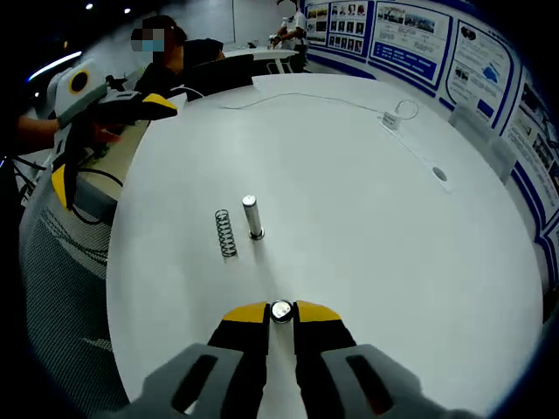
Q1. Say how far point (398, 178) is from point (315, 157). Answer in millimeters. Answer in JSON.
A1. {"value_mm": 141}

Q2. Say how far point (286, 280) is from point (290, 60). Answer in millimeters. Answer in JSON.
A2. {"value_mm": 2515}

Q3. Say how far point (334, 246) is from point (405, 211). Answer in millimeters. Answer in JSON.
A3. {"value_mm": 125}

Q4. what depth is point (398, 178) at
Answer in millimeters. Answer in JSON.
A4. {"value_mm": 251}

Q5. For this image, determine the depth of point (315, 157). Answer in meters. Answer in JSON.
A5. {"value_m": 0.268}

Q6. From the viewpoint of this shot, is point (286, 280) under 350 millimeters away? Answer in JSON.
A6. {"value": true}

